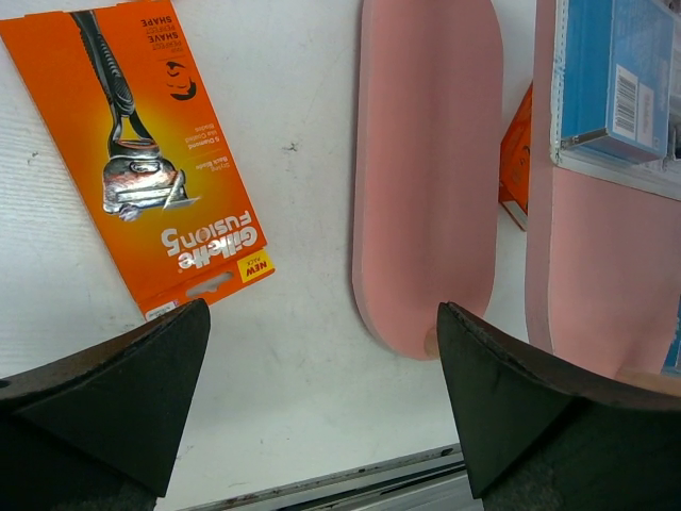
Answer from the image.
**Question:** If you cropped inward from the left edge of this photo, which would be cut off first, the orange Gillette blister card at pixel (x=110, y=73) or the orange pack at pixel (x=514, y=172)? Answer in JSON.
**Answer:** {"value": "the orange Gillette blister card"}

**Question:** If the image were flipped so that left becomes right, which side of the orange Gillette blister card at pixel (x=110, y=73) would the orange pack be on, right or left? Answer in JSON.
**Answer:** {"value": "left"}

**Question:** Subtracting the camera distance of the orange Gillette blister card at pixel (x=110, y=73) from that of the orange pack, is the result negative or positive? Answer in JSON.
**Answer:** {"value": "positive"}

